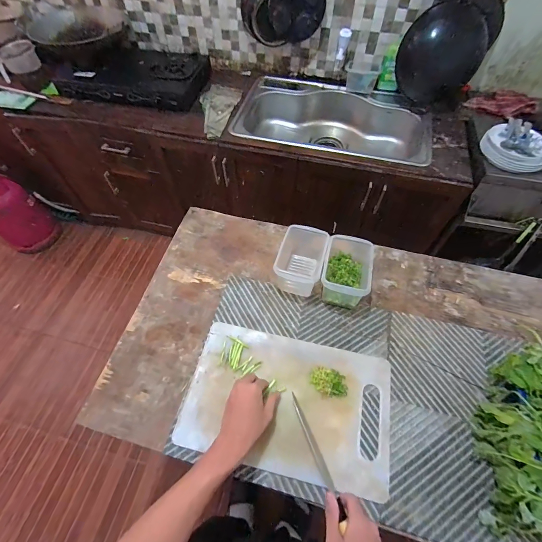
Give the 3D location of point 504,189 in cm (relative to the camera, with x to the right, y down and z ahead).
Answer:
(86.4, -30.4, 110.3)

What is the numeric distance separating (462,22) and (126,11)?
4.770 ft

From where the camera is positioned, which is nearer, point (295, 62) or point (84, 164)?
point (295, 62)

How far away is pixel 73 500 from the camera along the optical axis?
48.18 inches

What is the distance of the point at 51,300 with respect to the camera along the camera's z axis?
169.8 centimetres

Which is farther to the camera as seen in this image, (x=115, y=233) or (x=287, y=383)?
(x=115, y=233)

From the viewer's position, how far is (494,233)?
123.1cm

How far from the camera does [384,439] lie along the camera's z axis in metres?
0.564

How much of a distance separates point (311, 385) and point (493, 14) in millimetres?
1418

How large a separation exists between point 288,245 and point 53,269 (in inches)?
67.88

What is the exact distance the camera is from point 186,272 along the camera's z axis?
0.776 metres

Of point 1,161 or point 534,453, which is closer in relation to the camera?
point 534,453

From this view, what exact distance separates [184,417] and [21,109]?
1.672 meters

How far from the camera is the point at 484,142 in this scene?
1.111 metres

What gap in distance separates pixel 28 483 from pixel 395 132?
220.6cm

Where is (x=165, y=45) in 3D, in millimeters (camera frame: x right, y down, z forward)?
(-529, -1131, 1467)

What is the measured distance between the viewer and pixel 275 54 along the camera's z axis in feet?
4.518

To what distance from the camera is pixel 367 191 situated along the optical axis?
3.935 feet

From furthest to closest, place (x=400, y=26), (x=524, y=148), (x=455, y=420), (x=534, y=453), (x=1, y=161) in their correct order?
1. (x=1, y=161)
2. (x=400, y=26)
3. (x=524, y=148)
4. (x=455, y=420)
5. (x=534, y=453)

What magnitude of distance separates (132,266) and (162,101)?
0.960 m

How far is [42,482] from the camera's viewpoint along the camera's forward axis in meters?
1.251

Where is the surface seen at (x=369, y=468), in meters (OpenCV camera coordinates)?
(0.174, 0.350, 0.538)

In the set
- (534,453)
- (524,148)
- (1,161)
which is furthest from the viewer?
(1,161)
